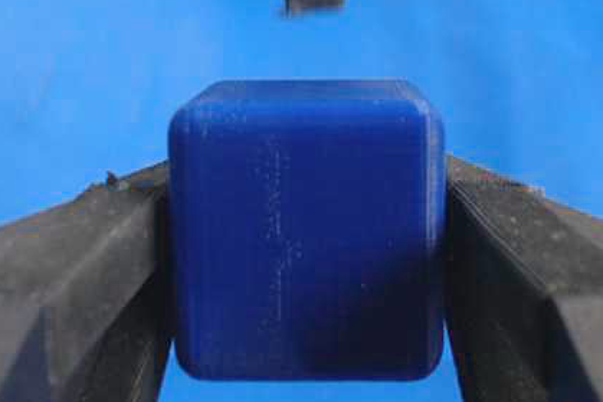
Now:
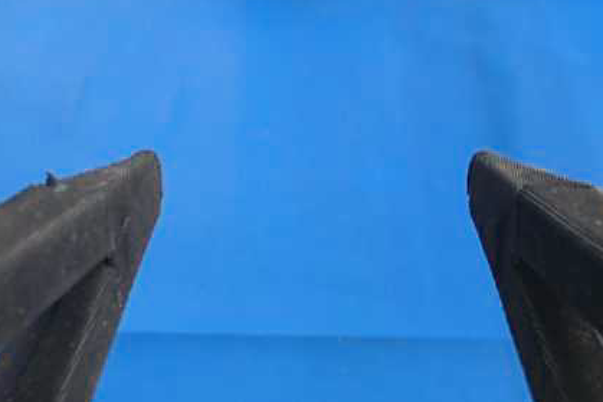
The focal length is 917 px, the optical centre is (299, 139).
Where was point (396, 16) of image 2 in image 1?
[384, 4]
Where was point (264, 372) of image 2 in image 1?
[239, 399]
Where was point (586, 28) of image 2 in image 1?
[585, 17]
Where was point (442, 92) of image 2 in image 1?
[432, 88]
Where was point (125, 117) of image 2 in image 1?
[93, 115]
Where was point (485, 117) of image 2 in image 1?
[478, 115]
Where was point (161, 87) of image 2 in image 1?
[132, 81]
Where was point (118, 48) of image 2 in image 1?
[86, 38]
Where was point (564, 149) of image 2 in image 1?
[562, 150]
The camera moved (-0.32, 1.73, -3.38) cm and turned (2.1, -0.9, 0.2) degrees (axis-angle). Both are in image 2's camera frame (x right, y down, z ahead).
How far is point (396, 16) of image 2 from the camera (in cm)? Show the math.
Match in image 1: (384, 4)
Lens distortion: small
With the camera's turn undone = (384, 4) rotated by (-2.1, 0.9, -0.2) degrees = (398, 38)
Disparity in y = 38 - 16 = 22 px
Pixels from centre = 38 - 139 = -101 px
Depth = (focal length * move down - pixels from centre * move ahead) / disparity = (917 * 1.73 - (-101) * (-3.38)) / 22 = (1586.41 - 341.38) / 22 = 1245.03 / 22 = 56.6 cm
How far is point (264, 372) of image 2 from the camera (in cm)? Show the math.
Match in image 1: (239, 399)
Lens distortion: small
With the camera's turn undone = (239, 399) rotated by (-2.1, 0.9, -0.2) degrees = (254, 436)
Disparity in y = 436 - 372 = 64 px
Pixels from centre = 436 - 139 = 297 px
Depth = (focal length * move down - pixels from centre * move ahead) / disparity = (917 * 1.73 - 297 * (-3.38)) / 64 = (1586.41 - (-1003.86)) / 64 = 2590.27 / 64 = 40.5 cm
